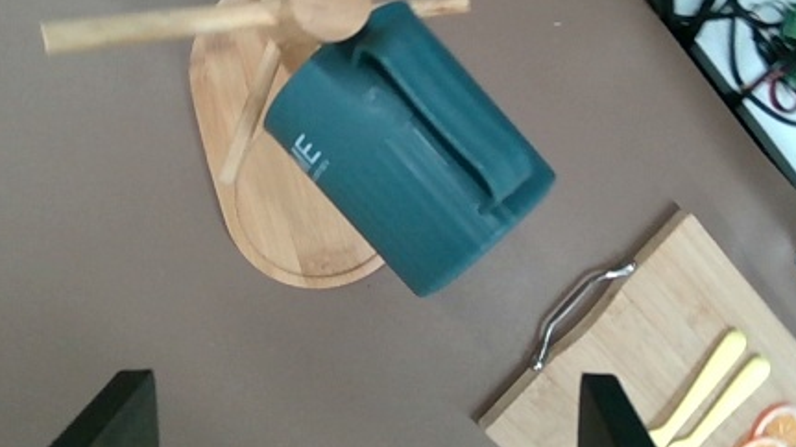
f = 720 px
Looking at this shot, are the fingertips on the left side of the wooden mug tree?
no
Moving the wooden mug tree so it sits at the teal cup: farther from the camera, or closer to the camera?
closer
Which way, up or down in the image, would the teal cup have to slide to end up at the wooden mug tree?
down
